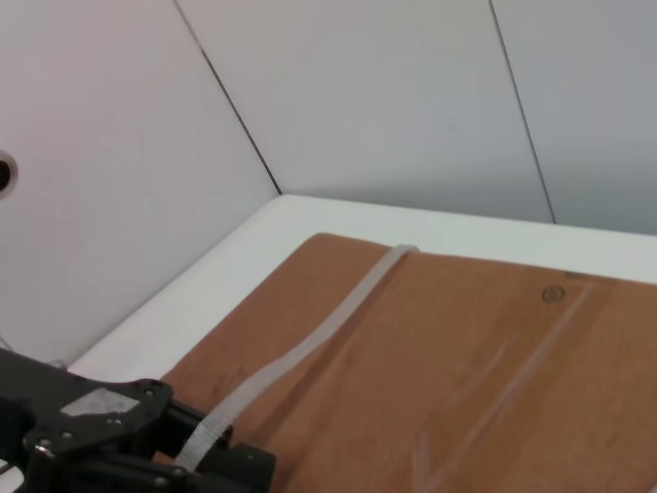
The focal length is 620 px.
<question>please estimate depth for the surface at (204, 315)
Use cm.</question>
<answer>73.6 centimeters</answer>
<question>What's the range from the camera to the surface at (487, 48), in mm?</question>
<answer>598 millimeters</answer>
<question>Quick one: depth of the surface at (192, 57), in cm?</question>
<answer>86.0 centimeters</answer>
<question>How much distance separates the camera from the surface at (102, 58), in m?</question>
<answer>0.786 meters</answer>
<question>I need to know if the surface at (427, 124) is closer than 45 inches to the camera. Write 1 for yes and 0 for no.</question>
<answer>1</answer>
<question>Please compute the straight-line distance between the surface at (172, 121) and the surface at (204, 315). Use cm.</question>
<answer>29.1 centimeters</answer>
